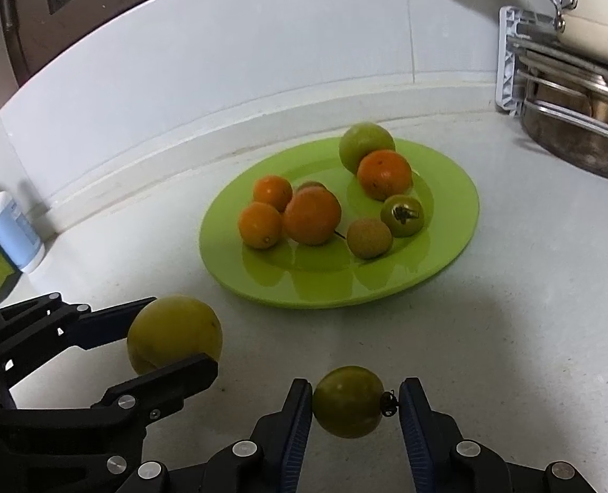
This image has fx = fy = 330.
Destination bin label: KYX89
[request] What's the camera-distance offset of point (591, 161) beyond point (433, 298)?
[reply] Approximately 6.1 centimetres
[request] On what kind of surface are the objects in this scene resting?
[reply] The objects are resting on a light-coloured countertop.
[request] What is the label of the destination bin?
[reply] KYX89
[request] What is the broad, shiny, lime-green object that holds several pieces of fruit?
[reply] A plate
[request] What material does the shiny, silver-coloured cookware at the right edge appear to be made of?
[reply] Metal
